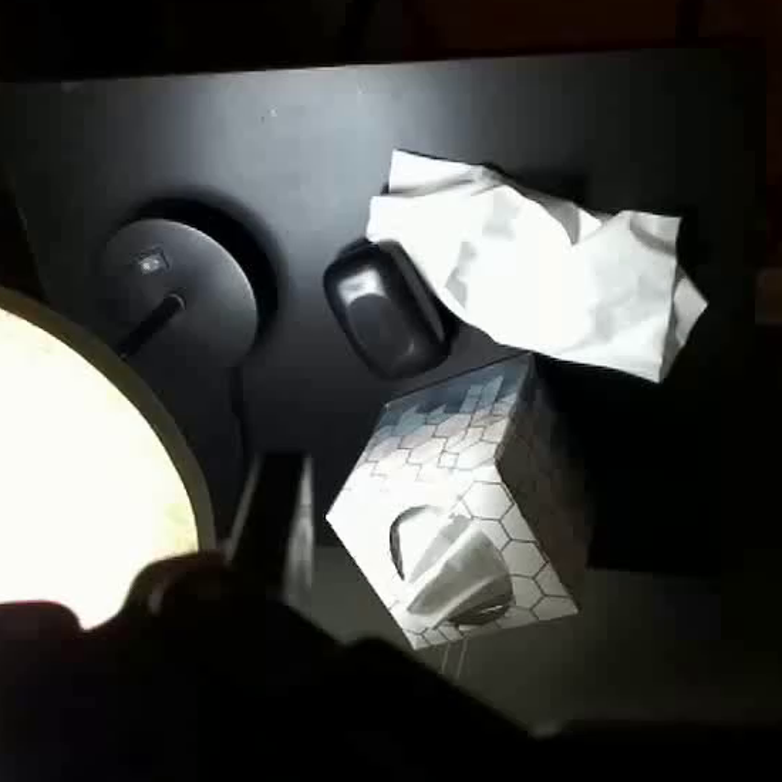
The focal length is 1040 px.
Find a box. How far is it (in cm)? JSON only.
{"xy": [465, 482], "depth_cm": 57.2}
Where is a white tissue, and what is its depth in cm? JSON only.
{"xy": [559, 276], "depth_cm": 62.1}
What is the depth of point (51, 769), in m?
0.09
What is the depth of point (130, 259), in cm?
67.0
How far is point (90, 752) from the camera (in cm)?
11.3
